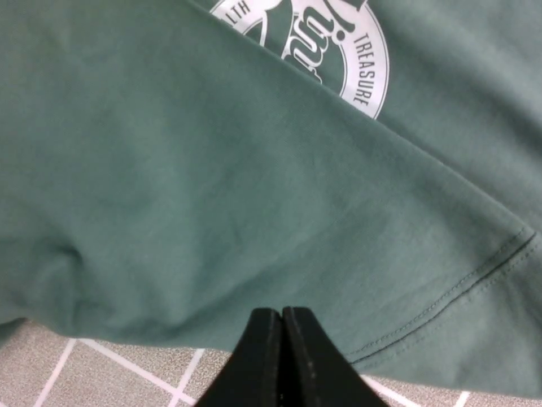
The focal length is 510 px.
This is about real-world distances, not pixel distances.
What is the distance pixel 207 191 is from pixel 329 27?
0.08 m

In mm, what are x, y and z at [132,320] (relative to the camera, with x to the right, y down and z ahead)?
(-56, 48, 208)

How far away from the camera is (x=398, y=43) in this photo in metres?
0.21

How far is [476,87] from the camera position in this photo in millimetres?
206

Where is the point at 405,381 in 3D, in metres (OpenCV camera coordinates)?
(0.052, 0.069, 0.198)

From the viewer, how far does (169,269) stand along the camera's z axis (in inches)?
8.23

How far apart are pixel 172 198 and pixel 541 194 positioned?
144 mm

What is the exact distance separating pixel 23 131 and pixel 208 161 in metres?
0.08

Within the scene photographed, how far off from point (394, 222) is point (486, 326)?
2.05 inches

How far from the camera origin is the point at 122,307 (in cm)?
20.9

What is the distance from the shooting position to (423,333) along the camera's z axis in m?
0.20

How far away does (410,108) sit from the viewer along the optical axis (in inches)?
8.16

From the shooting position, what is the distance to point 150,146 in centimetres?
21.2

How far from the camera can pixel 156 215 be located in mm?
209

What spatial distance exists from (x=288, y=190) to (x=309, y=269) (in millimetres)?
33

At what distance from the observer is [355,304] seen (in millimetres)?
202

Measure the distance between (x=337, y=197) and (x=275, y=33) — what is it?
73 millimetres

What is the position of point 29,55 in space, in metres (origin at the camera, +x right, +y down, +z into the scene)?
(-0.104, -0.064, 0.221)
